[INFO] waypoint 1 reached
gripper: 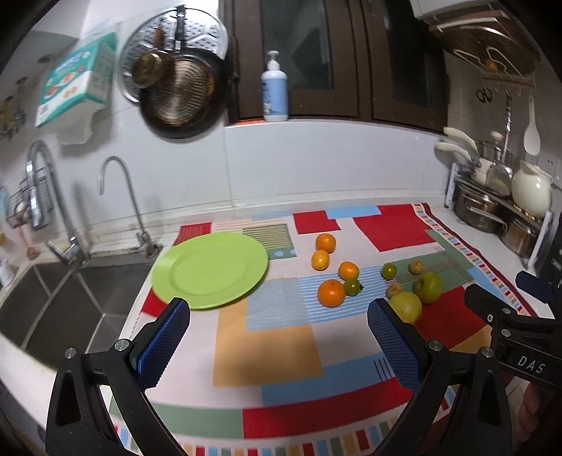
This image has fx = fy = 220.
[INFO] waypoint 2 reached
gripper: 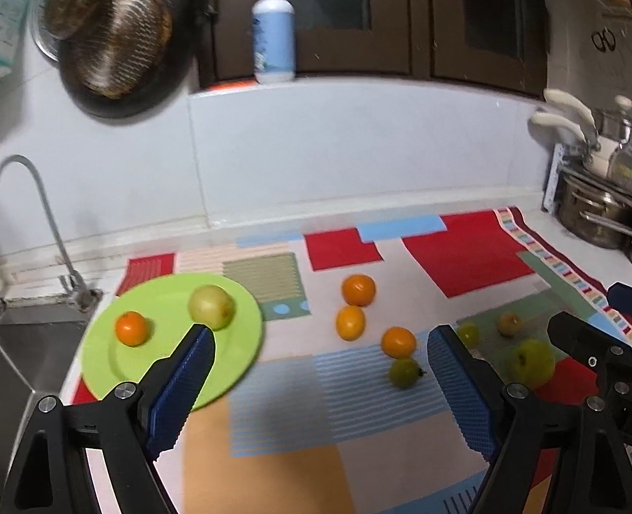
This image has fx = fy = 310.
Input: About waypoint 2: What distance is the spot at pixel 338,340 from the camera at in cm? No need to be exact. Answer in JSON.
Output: {"value_cm": 31}
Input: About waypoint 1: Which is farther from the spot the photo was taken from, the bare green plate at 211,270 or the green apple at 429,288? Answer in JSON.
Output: {"value": "bare green plate"}
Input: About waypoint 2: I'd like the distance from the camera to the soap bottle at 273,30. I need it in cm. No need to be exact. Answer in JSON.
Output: {"value_cm": 33}
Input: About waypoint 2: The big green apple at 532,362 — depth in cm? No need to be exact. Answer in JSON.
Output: {"value_cm": 21}
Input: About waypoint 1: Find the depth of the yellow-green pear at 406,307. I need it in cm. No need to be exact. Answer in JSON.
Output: {"value_cm": 23}
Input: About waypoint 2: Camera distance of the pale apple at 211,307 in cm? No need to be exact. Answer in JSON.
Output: {"value_cm": 30}
